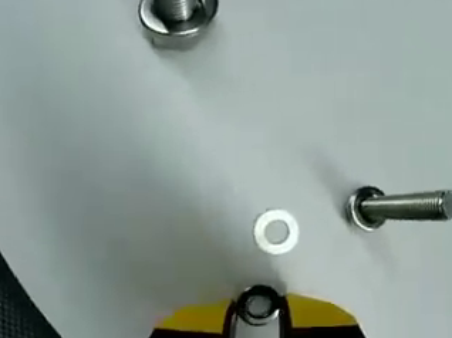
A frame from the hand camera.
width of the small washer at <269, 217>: 1.9 cm
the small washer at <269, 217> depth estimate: 12.8 cm
